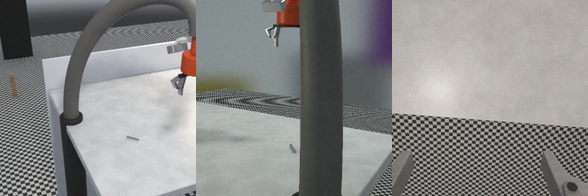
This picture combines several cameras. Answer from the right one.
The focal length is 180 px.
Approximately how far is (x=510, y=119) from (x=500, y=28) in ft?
0.572

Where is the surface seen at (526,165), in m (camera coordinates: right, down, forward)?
(0.290, 0.539, 1.448)

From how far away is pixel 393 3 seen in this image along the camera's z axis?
10.84 inches

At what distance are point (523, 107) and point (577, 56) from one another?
132mm

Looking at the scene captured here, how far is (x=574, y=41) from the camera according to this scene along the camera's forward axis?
30.8cm

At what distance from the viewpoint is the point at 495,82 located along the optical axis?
0.333m

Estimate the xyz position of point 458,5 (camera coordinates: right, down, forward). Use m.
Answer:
(-0.050, -0.144, 0.280)

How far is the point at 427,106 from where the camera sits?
0.349 meters

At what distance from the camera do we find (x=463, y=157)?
4.583 feet

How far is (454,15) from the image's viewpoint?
0.286 m

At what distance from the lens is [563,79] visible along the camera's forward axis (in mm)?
336

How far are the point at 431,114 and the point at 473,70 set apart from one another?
0.125 metres

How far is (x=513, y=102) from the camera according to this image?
0.352 m

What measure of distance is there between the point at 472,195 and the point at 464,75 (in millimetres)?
1538

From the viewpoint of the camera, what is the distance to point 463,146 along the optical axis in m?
1.355

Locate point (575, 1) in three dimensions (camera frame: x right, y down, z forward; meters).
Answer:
(0.134, -0.151, 0.284)

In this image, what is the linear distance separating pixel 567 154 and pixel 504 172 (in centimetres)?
52.3
